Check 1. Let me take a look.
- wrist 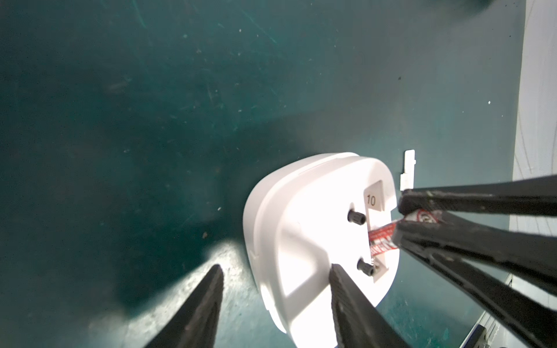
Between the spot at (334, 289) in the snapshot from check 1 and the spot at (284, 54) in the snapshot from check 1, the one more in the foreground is the spot at (334, 289) in the snapshot from check 1.
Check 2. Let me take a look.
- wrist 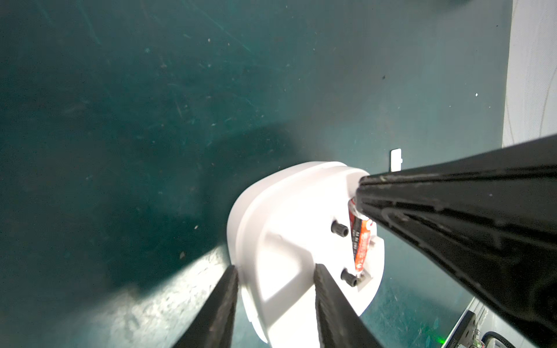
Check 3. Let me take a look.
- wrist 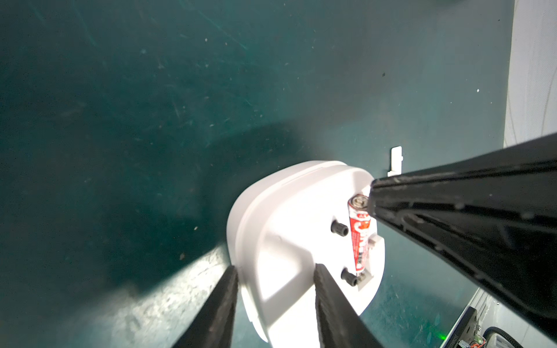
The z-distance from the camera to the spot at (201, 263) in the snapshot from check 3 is 0.10 m.
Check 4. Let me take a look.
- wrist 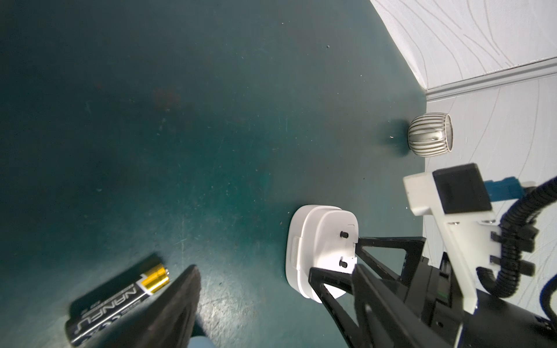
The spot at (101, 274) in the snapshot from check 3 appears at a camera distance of 0.08 m.
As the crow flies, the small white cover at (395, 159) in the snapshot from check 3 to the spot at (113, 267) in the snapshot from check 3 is 0.22 m.
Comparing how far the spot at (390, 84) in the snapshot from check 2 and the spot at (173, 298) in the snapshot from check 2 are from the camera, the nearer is the spot at (173, 298) in the snapshot from check 2.
